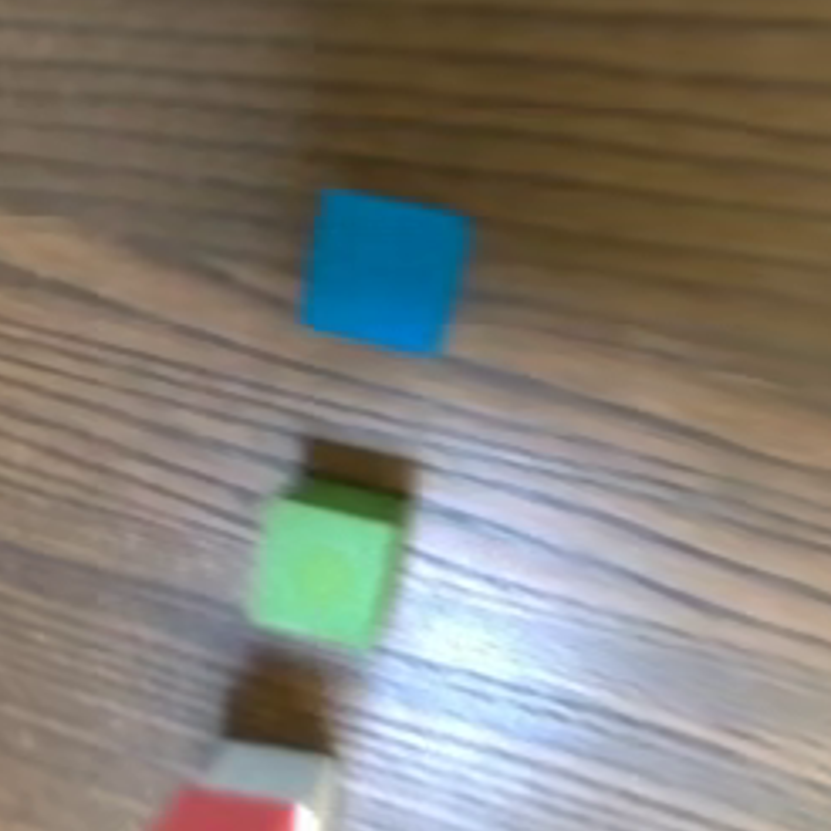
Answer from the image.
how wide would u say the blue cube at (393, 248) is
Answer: 28 millimeters
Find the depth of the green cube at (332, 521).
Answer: 214 millimeters
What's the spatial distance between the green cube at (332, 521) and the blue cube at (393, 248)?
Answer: 53 millimeters
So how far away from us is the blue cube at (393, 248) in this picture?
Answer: 207 millimeters
